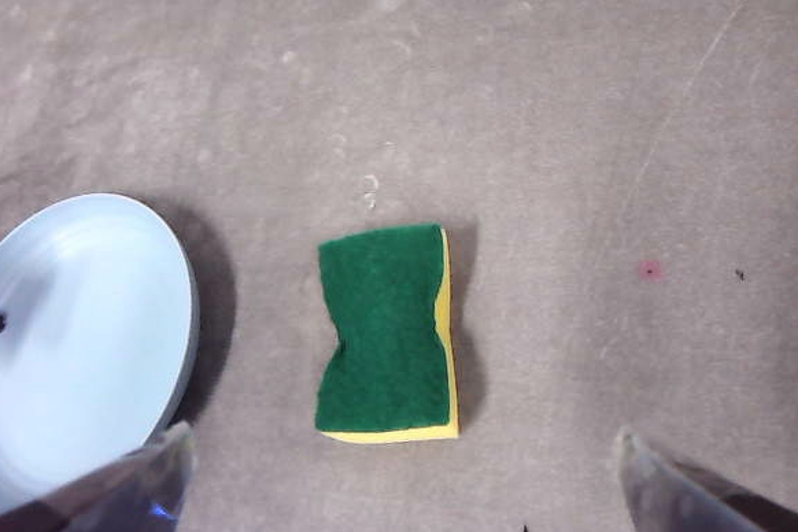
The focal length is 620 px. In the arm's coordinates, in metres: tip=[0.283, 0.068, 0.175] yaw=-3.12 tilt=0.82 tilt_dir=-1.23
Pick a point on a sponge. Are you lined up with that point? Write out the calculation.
Sponge: pixel (387, 390)
Going straight down, the gripper lands at: (522, 518)
Error right in the image ≈ -0.054 m
Error up in the image ≈ 0.055 m
Image right, in the arm's axes = (cos(yaw), sin(yaw)) = (cos(-3.12), sin(-3.12)) = (-1.000, -0.022)
Image up, in the arm's axes = (-sin(yaw), cos(yaw)) = (0.022, -1.000)
Move = error right × image right + error up × image up = -0.054 × (-1.000, -0.022) + 0.055 × (0.022, -1.000) = (0.055, -0.054) m
Goal = tip + move = (0.283, 0.068) + (0.055, -0.054) = (0.338, 0.014) m
Length of the move = √(0.055² + (-0.054)²) = 0.077 m
Lined up (within 0.02 m)? 0.077 ≥ 0.02, so no
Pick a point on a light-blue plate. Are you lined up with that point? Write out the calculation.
Light-blue plate: pixel (85, 375)
Going straight down, the gripper lands at: (522, 518)
Error right in the image ≈ -0.263 m
Error up in the image ≈ 0.091 m
Image right, in the arm's axes = (cos(yaw), sin(yaw)) = (cos(-3.12), sin(-3.12)) = (-1.000, -0.022)
Image up, in the arm's axes = (-sin(yaw), cos(yaw)) = (0.022, -1.000)
Move = error right × image right + error up × image up = -0.263 × (-1.000, -0.022) + 0.091 × (0.022, -1.000) = (0.265, -0.085) m
Goal = tip + move = (0.283, 0.068) + (0.265, -0.085) = (0.548, -0.017) m
Length of the move = √(0.265² + (-0.085)²) = 0.278 m
Lined up (within 0.02 m)? 0.278 ≥ 0.02, so no
